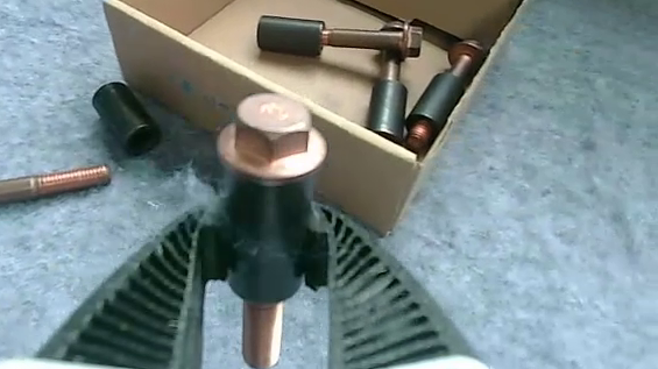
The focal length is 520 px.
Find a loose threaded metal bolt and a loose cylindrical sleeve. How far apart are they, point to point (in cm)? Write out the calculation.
Loose threaded metal bolt: pixel (13, 189), depth ≈ 21.3 cm
Loose cylindrical sleeve: pixel (127, 119), depth ≈ 23.2 cm
Difference across the image ≈ 4.9 cm
Depth difference = 23.2 − 21.3 = 1.9 cm
Total distance = √(difference across the image² + depth difference²) = √(4.9² + 1.9²) = 5.3 cm
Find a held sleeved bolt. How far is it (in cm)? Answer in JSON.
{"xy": [271, 139], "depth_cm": 9.6}
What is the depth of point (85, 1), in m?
0.311
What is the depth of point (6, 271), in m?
0.198
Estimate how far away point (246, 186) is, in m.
0.101
